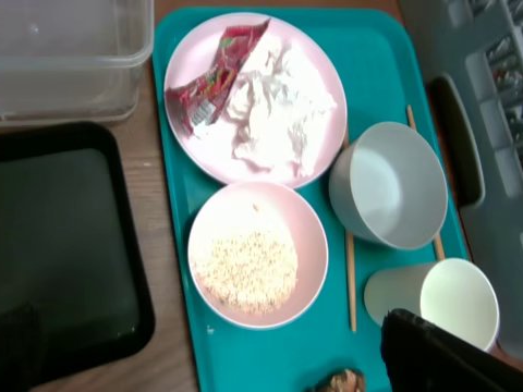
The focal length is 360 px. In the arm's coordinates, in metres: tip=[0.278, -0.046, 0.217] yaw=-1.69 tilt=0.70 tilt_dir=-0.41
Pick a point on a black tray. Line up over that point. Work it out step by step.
Black tray: at (1, 232)
Where the gripper would land: (152, 287)
Offset right in the picture ≈ -0.125 m
Offset up in the picture ≈ 0.043 m
Picture right, in the arm's axes = (cos(yaw), sin(yaw)) = (cos(-1.69), sin(-1.69)) = (-0.119, -0.993)
Picture up, in the arm's axes = (-sin(yaw), cos(yaw)) = (0.993, -0.119)
Move = offset right × picture right + offset up × picture up = -0.125 × (-0.119, -0.993) + 0.043 × (0.993, -0.119) = (0.058, 0.119) m
Target = tip + move = (0.278, -0.046) + (0.058, 0.119) = (0.336, 0.073) m
Length of the move = √(0.058² + 0.119²) = 0.132 m
Lined up before the move (within 0.02 m)? 0.132 ≥ 0.02, so no
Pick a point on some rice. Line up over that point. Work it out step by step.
Rice: at (246, 262)
Where the gripper would land: (152, 287)
Offset right in the picture ≈ 0.080 m
Offset up in the picture ≈ 0.022 m
Picture right, in the arm's axes = (cos(yaw), sin(yaw)) = (cos(-1.69), sin(-1.69)) = (-0.119, -0.993)
Picture up, in the arm's axes = (-sin(yaw), cos(yaw)) = (0.993, -0.119)
Move = offset right × picture right + offset up × picture up = 0.080 × (-0.119, -0.993) + 0.022 × (0.993, -0.119) = (0.012, -0.082) m
Target = tip + move = (0.278, -0.046) + (0.012, -0.082) = (0.290, -0.128) m
Length of the move = √(0.012² + (-0.082)²) = 0.083 m
Lined up before the move (within 0.02 m)? 0.083 ≥ 0.02, so no
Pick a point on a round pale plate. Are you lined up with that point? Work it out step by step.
Round pale plate: at (209, 151)
Where the gripper would land: (152, 287)
Offset right in the picture ≈ 0.048 m
Offset up in the picture ≈ 0.125 m
Picture right, in the arm's axes = (cos(yaw), sin(yaw)) = (cos(-1.69), sin(-1.69)) = (-0.119, -0.993)
Picture up, in the arm's axes = (-sin(yaw), cos(yaw)) = (0.993, -0.119)
Move = offset right × picture right + offset up × picture up = 0.048 × (-0.119, -0.993) + 0.125 × (0.993, -0.119) = (0.118, -0.063) m
Target = tip + move = (0.278, -0.046) + (0.118, -0.063) = (0.396, -0.109) m
Length of the move = √(0.118² + (-0.063)²) = 0.134 m
Lined up (within 0.02 m)? 0.134 ≥ 0.02, so no
